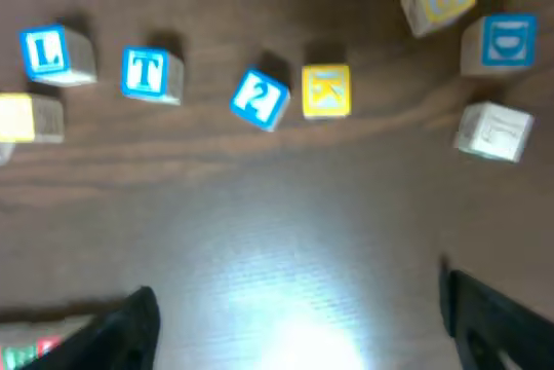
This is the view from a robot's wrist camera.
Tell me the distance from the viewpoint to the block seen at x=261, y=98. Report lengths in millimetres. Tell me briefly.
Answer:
That's 220mm.
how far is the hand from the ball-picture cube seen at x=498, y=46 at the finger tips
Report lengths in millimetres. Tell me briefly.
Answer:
214mm away.
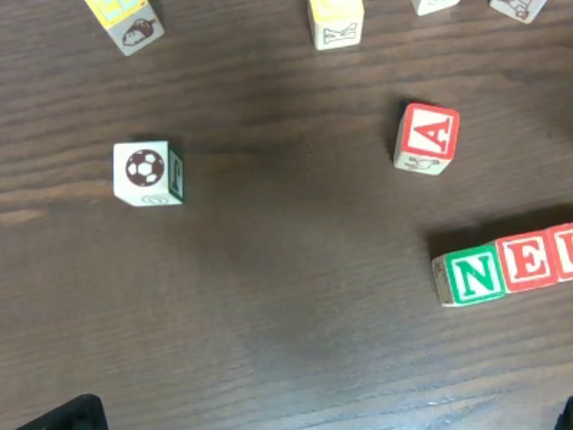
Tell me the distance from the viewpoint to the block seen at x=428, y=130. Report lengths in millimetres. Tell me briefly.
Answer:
That's 260mm.
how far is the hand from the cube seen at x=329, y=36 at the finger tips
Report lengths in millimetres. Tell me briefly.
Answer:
252mm away.
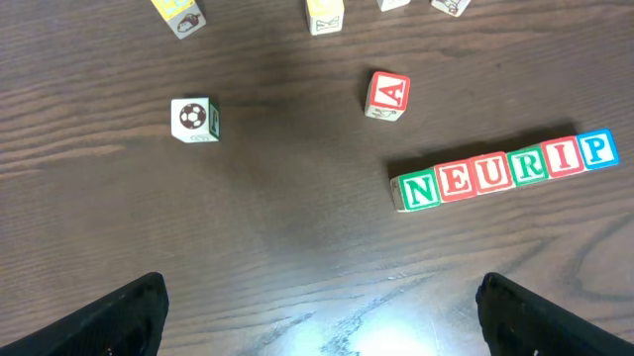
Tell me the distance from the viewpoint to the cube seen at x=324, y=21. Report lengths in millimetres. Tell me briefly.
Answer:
That's 277mm.
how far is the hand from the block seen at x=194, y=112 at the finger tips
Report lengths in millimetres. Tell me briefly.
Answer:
206mm away.
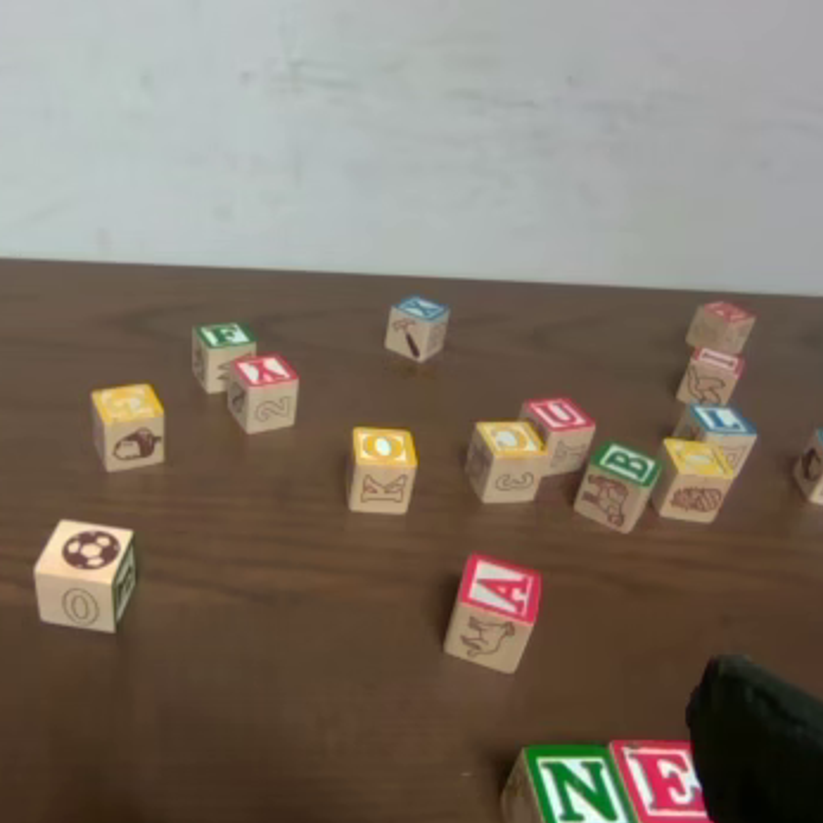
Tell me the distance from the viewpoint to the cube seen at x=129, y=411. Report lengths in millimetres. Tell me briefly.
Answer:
That's 374mm.
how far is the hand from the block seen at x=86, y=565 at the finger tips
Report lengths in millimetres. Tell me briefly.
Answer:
211mm away.
